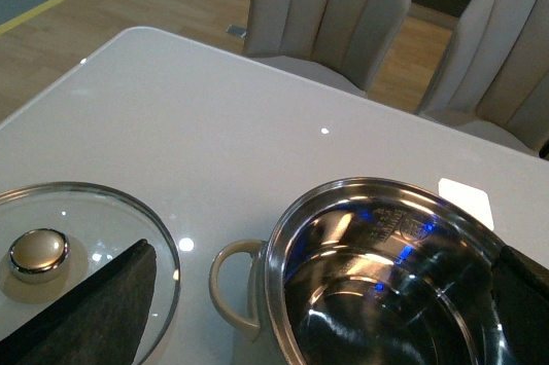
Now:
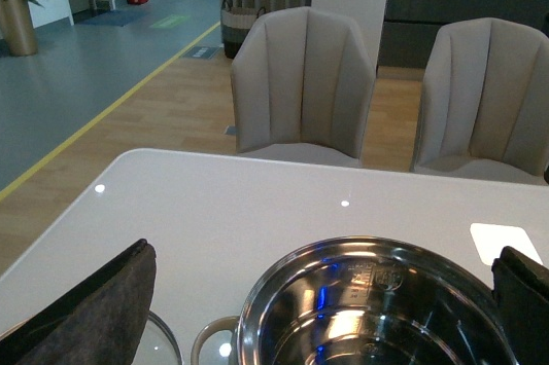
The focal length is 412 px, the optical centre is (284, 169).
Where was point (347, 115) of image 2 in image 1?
[367, 43]
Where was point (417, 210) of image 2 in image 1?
[432, 161]
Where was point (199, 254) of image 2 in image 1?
[205, 158]
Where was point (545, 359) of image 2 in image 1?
on the gripper
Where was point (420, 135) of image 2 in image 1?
[435, 82]
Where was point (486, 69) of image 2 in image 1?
[522, 29]
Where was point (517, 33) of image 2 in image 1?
out of view
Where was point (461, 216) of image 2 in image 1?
[474, 177]
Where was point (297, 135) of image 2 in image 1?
[308, 51]
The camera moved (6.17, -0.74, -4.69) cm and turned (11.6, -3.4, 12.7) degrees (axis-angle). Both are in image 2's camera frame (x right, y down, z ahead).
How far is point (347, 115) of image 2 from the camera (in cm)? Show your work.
Match in image 1: (367, 43)
Lens distortion: small
Without the rotation = (367, 43) rotated by (-11.6, 3.4, -12.7) degrees = (368, 111)
Parallax in x = 368 - 347 = 21 px
Pixels from centre = 368 - 284 = 84 px
Depth = (focal length * move right - pixels from centre * move ahead) / parallax = (412 * 6.17 - 84 * (-4.69)) / 21 = (2542.04 - (-393.96)) / 21 = 2936 / 21 = 139.8 cm
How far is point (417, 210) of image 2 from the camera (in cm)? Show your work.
Match in image 1: (432, 161)
Lens distortion: small
Without the rotation = (432, 161) rotated by (-11.6, 3.4, -12.7) degrees = (465, 209)
Parallax in x = 465 - 417 = 48 px
Pixels from centre = 465 - 284 = 181 px
Depth = (focal length * move right - pixels from centre * move ahead) / parallax = (412 * 6.17 - 181 * (-4.69)) / 48 = (2542.04 - (-848.89)) / 48 = 3390.93 / 48 = 70.6 cm
